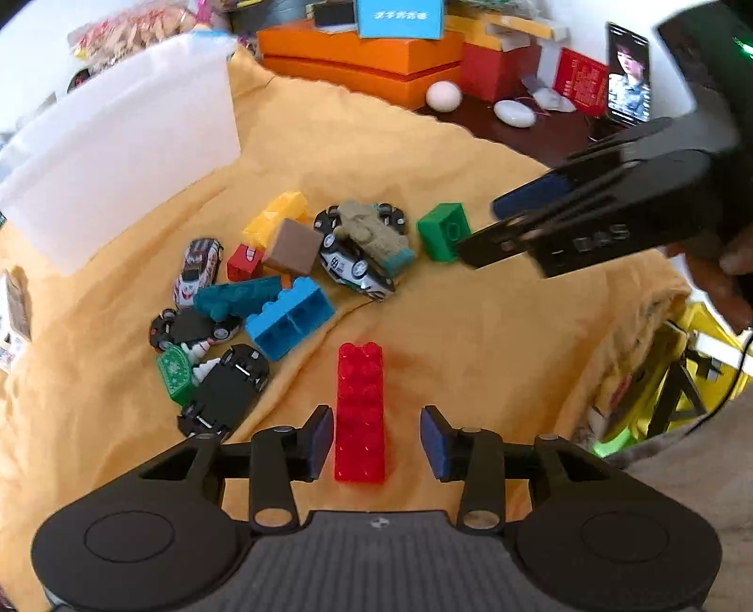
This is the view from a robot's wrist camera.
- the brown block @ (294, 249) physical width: 1.2 in
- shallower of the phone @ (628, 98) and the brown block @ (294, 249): The brown block
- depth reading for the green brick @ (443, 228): 8.7 in
